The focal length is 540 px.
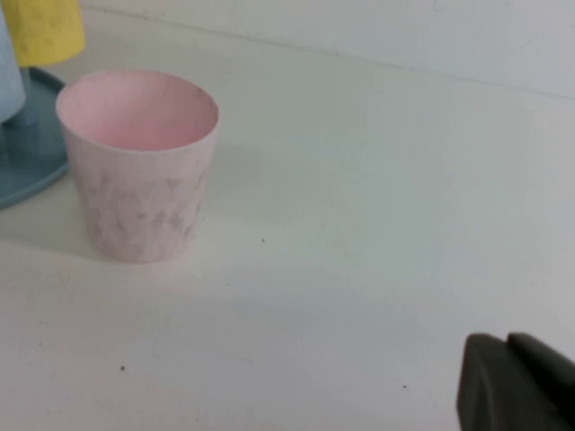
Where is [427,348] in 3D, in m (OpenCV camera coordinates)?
(0.081, 0.069, 0.312)

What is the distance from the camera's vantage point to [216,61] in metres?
0.519

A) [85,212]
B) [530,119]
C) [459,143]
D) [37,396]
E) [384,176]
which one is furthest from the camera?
[530,119]

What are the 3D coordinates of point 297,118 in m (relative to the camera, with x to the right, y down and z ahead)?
(0.010, -0.095, 0.473)

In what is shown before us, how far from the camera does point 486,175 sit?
463mm

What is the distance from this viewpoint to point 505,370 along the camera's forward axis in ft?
0.320

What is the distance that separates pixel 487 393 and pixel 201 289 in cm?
22.9

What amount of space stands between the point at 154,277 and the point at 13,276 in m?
0.072

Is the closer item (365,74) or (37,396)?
(37,396)

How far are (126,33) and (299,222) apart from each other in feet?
0.969

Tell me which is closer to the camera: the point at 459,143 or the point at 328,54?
the point at 459,143

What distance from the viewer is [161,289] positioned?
0.305 m

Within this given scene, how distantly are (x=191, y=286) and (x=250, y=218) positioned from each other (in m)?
0.073

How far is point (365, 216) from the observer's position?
390 mm

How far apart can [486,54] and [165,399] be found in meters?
0.512

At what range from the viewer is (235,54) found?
0.537 m

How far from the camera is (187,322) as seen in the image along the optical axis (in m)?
0.292

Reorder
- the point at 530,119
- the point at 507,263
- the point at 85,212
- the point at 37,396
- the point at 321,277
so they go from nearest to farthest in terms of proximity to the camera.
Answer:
the point at 37,396
the point at 85,212
the point at 321,277
the point at 507,263
the point at 530,119

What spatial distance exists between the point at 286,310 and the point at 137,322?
8.2 cm

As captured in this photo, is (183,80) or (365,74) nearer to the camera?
(183,80)

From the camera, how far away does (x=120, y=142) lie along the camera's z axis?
31.8cm

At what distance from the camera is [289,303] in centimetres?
31.6

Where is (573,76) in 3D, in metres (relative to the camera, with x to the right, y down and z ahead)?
(0.322, -0.169, 0.615)
